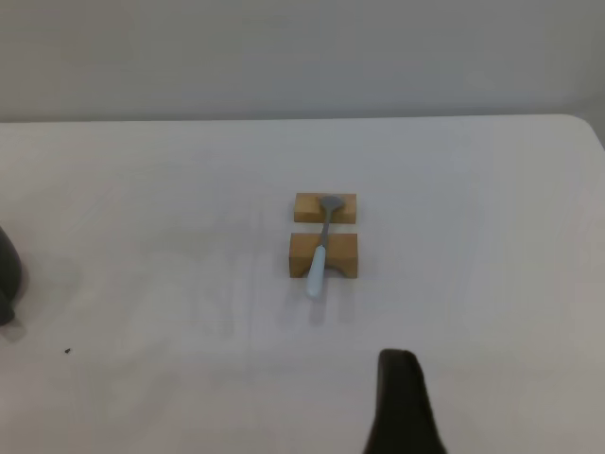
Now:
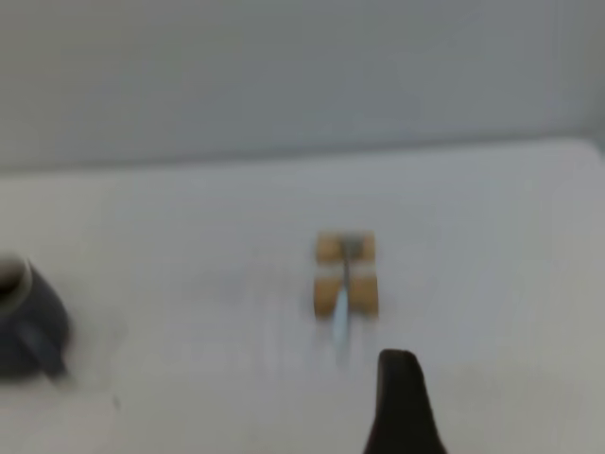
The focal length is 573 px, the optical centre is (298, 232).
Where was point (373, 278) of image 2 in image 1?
[354, 238]
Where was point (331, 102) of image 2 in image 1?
[318, 54]
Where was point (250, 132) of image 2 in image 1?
[230, 83]
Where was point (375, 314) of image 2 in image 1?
[354, 275]
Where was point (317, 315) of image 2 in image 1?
[291, 274]
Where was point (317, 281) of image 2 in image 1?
[293, 238]
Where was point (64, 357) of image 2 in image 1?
[14, 306]
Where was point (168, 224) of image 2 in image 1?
[137, 174]
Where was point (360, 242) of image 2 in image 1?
[342, 201]
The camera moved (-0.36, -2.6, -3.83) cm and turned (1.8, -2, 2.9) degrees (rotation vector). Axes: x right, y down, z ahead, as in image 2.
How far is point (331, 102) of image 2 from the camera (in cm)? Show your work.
Match in image 1: (318, 54)
Lens distortion: small
Without the rotation = (318, 54) rotated by (-1.8, 2, -2.9) degrees = (329, 72)
Parallax in y = 72 - 102 = -30 px
Pixels from centre = 72 - 232 = -160 px
Depth = (focal length * move down - pixels from centre * move ahead) / parallax = (573 * (-2.6) - (-160) * (-3.83)) / (-30) = (-1489.8 - 612.8) / (-30) = -2102.6 / (-30) = 70.1 cm
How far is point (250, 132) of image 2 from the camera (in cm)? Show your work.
Match in image 1: (230, 83)
Lens distortion: small
Without the rotation = (230, 83) rotated by (-1.8, 2, -2.9) degrees = (244, 106)
Parallax in y = 106 - 132 = -26 px
Pixels from centre = 106 - 232 = -126 px
Depth = (focal length * move down - pixels from centre * move ahead) / parallax = (573 * (-2.6) - (-126) * (-3.83)) / (-26) = (-1489.8 - 482.58) / (-26) = -1972.38 / (-26) = 75.9 cm
